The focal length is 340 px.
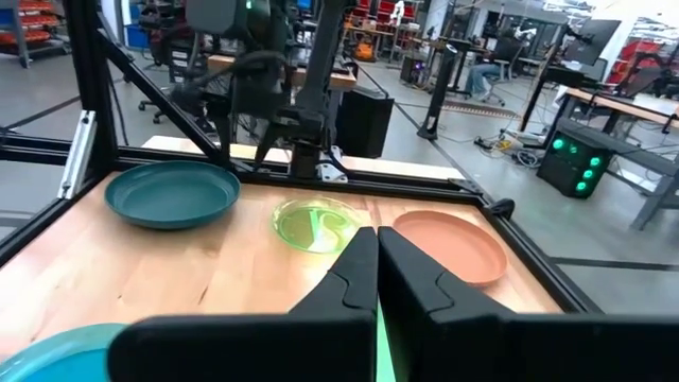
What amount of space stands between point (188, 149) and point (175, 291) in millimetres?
389

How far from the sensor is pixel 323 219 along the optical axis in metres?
0.585

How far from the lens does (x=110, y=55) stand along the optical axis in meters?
0.537

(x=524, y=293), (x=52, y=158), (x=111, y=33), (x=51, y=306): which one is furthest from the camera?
(x=52, y=158)

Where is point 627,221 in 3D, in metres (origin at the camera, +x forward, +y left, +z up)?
(2.761, -2.342, -0.253)

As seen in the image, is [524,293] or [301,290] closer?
[301,290]

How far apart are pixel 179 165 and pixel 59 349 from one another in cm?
36.8

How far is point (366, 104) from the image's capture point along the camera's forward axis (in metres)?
2.646

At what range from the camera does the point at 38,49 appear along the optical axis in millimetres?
3840

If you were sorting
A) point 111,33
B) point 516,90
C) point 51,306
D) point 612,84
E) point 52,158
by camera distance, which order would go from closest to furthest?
point 51,306 < point 111,33 < point 52,158 < point 612,84 < point 516,90

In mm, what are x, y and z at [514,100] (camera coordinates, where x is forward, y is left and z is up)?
(4930, -2527, 1293)

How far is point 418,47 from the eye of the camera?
16.817ft

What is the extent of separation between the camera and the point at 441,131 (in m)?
4.223

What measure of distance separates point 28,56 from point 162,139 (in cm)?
427.0

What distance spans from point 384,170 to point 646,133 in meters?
3.826

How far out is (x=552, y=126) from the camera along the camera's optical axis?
3.484 metres

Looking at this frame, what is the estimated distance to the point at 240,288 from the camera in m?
0.420

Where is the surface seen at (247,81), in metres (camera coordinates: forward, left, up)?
(0.401, 0.106, 0.127)

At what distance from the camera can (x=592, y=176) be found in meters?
2.936

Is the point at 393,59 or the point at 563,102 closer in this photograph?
the point at 563,102

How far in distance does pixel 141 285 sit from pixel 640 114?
3.549 meters

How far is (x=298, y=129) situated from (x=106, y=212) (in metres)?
0.322

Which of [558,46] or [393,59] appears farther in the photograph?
[393,59]
